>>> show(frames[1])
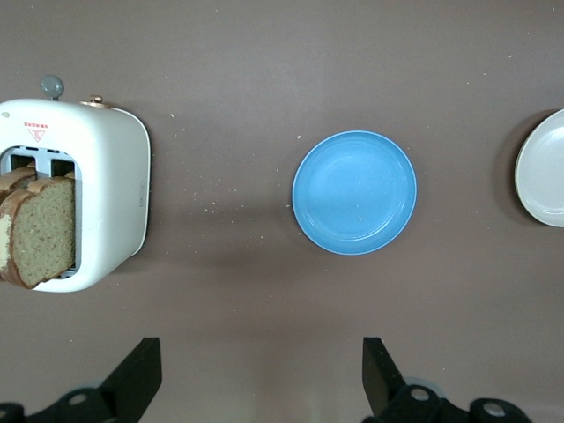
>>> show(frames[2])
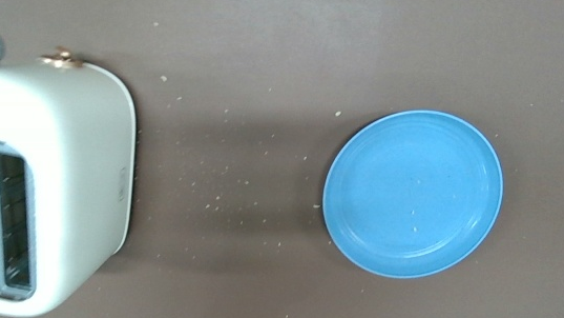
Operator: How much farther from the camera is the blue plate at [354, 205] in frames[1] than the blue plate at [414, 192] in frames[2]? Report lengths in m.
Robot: 0.087 m.
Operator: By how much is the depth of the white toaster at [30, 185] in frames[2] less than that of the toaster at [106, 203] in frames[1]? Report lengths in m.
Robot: 0.066 m.
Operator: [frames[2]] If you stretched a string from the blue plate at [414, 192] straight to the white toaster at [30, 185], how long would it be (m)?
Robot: 0.391 m.
